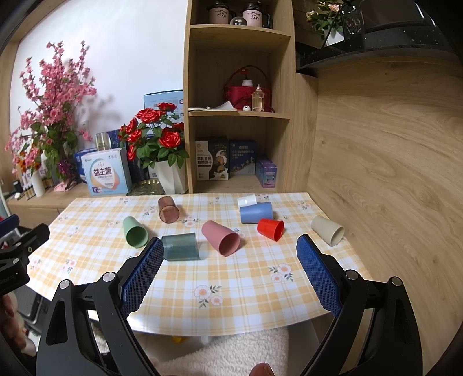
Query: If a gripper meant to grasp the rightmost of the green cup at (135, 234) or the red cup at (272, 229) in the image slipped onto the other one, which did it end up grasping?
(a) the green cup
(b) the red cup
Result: (a)
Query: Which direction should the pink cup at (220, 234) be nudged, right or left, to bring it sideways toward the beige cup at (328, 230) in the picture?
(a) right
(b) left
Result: (a)
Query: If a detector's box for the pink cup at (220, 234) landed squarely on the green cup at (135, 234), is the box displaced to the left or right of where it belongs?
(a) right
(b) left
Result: (b)
